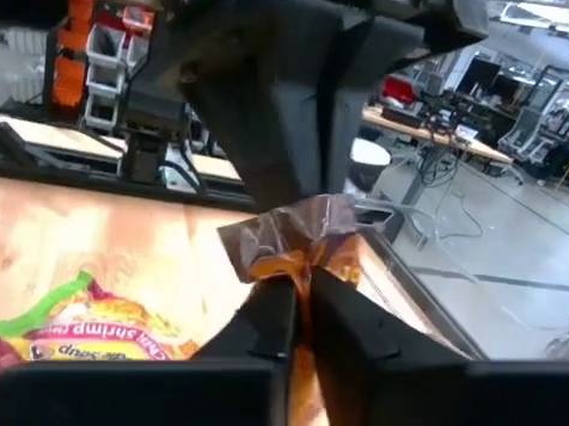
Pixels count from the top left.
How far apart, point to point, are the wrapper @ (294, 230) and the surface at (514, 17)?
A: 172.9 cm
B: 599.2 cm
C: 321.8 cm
B
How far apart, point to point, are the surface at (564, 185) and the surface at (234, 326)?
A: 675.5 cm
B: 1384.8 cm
A
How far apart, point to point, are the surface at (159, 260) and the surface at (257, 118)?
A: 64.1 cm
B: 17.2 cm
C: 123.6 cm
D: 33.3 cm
D
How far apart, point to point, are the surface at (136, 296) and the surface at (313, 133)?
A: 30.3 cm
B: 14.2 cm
A
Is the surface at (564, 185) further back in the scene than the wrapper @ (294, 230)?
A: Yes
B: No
A
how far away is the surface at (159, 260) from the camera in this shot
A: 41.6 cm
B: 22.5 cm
A
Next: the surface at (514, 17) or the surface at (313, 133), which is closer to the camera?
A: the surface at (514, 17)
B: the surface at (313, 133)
B
